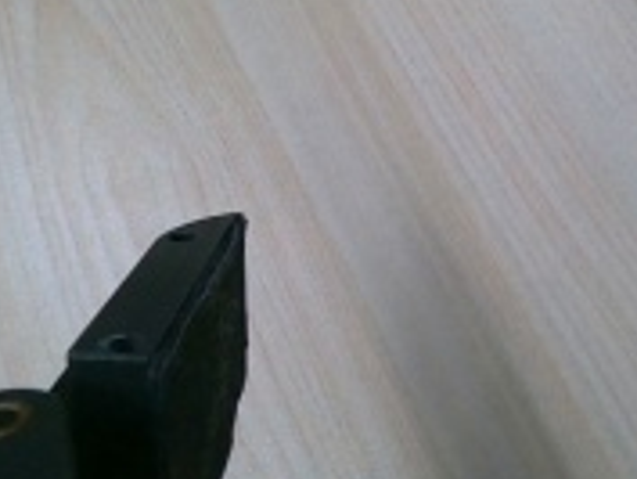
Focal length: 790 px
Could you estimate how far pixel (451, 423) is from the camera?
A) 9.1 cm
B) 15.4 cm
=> B
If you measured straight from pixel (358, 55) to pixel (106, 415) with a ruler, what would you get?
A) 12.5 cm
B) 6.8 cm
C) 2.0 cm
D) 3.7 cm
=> A
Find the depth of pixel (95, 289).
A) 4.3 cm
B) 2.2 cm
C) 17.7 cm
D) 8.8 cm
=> C
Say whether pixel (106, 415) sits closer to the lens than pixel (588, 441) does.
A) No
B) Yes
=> B
